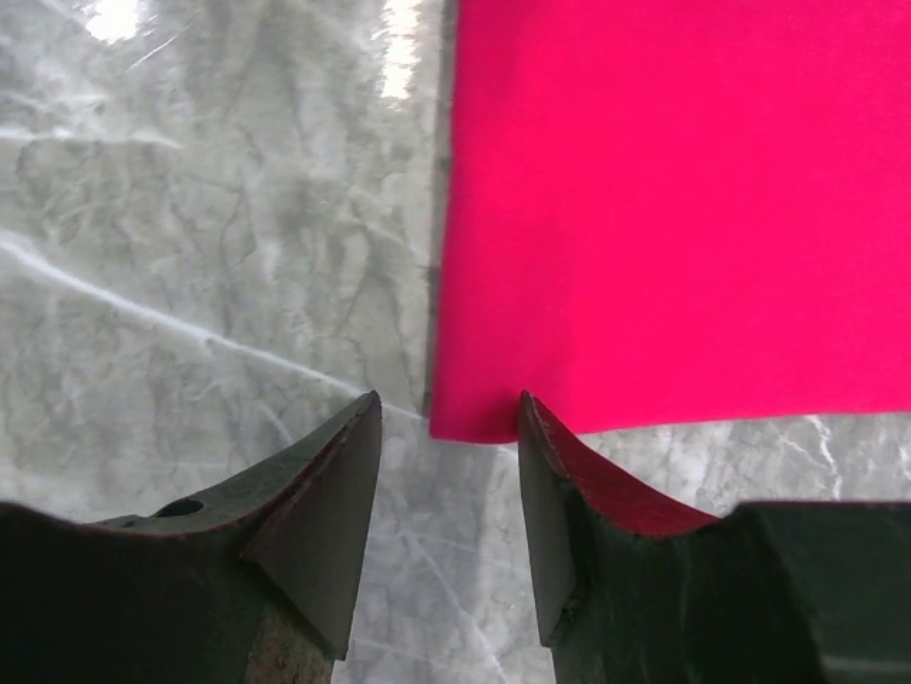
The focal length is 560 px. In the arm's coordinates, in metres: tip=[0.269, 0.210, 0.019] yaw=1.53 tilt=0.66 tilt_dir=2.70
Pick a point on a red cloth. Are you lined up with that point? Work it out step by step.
Red cloth: pixel (678, 231)
Spot straight below the gripper: (439, 396)
Offset right in the image ≈ 0.067 m
Offset up in the image ≈ 0.045 m
Image right, in the arm's axes = (cos(yaw), sin(yaw)) = (cos(1.53), sin(1.53)) = (0.041, 0.999)
Image up, in the arm's axes = (-sin(yaw), cos(yaw)) = (-0.999, 0.041)
Move = offset right × image right + offset up × image up = 0.067 × (0.041, 0.999) + 0.045 × (-0.999, 0.041) = (-0.042, 0.069) m
New position = tip + move = (0.269, 0.210) + (-0.042, 0.069) = (0.227, 0.279) m
Length of the move = √((-0.042)² + 0.069²) = 0.081 m
Lined up (within 0.02 m)? 0.081 ≥ 0.02, so no
